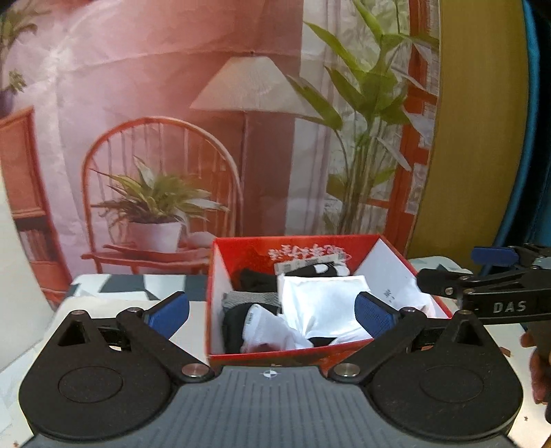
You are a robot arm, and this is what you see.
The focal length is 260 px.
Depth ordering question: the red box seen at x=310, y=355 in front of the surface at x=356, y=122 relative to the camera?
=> yep
